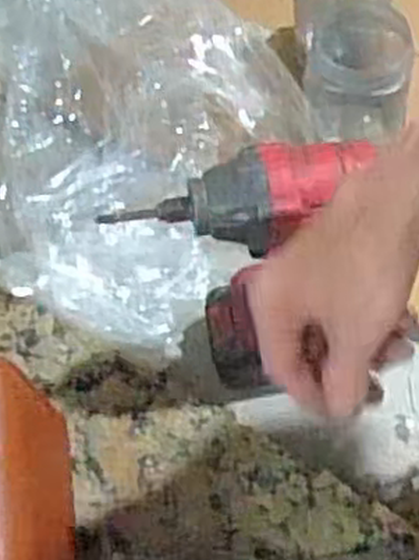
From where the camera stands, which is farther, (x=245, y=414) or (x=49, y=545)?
(x=245, y=414)

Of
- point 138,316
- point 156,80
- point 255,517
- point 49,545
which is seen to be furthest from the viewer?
point 156,80

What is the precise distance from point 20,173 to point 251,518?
39.8 cm

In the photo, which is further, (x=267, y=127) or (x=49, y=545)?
(x=267, y=127)

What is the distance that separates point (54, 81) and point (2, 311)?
10.87 inches

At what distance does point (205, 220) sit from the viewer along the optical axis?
565mm

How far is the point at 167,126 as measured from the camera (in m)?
0.85

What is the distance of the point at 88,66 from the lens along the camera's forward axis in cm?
90.9

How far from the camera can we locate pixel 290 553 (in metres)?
0.65

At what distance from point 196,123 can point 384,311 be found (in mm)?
468

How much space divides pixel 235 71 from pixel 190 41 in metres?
0.05

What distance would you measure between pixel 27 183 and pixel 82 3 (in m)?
0.22

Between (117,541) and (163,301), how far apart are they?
0.716 ft

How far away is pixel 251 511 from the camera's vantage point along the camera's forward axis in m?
0.67

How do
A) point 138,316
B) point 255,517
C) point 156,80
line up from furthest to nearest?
1. point 156,80
2. point 138,316
3. point 255,517

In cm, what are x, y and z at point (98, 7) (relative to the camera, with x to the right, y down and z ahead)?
(-11.4, -28.0, 91.8)

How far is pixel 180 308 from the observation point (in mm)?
796

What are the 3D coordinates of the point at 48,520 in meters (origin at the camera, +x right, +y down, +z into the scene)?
(-0.097, 0.146, 0.547)

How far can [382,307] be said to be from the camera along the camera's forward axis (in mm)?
419

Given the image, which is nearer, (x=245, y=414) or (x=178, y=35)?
(x=245, y=414)

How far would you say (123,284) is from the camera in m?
0.79

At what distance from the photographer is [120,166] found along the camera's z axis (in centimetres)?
85.0

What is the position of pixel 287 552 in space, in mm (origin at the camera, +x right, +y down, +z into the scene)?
(58, 200, 650)
